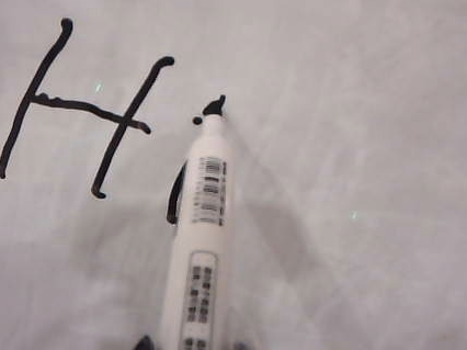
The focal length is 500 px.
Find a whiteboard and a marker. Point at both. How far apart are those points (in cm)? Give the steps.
Whiteboard: at (386, 45), depth ≈ 15.1 cm
Marker: at (191, 346), depth ≈ 9.4 cm
Difference in the image plane ≈ 8.9 cm
Depth difference = 15.1 − 9.4 = 5.7 cm
Distance = √(difference in the image plane² + depth difference²) = √(8.9² + 5.7²) = 10.6 cm
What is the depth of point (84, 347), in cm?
19.9
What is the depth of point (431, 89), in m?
0.153
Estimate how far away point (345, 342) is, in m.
0.182
